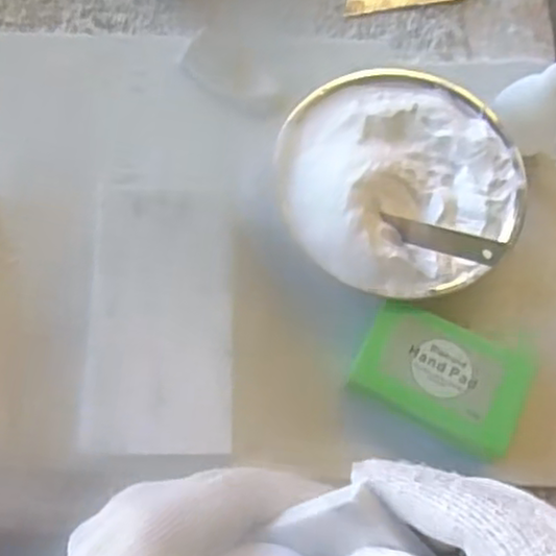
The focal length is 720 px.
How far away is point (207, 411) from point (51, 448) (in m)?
0.12

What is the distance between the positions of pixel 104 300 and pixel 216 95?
0.612 feet

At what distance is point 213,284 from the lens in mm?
389

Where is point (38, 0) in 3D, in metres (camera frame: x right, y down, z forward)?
(-0.180, -0.208, 0.527)

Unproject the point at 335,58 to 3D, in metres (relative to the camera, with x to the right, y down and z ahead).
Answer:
(0.039, -0.155, 0.519)

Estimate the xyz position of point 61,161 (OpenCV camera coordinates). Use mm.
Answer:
(-147, -79, 476)

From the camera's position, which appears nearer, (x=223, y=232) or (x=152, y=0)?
(x=223, y=232)

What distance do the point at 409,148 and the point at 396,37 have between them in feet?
0.42

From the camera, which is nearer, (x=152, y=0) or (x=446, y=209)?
(x=446, y=209)

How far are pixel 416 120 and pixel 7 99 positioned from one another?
10.81 inches

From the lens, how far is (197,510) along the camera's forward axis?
0.28 metres

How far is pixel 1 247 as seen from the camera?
17.69 inches

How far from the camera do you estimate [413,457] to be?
44.7 cm

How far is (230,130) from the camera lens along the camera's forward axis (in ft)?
1.60

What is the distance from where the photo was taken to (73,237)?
0.46 m

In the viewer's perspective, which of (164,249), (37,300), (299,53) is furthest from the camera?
(299,53)

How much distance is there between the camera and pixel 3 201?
0.46m

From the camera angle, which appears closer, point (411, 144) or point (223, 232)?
point (223, 232)

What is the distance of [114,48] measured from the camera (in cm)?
51.2

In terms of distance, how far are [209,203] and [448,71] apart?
0.23 metres

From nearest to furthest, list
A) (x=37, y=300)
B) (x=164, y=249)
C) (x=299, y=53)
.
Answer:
(x=164, y=249), (x=37, y=300), (x=299, y=53)

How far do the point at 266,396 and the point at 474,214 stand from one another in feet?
0.55

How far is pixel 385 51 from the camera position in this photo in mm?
532
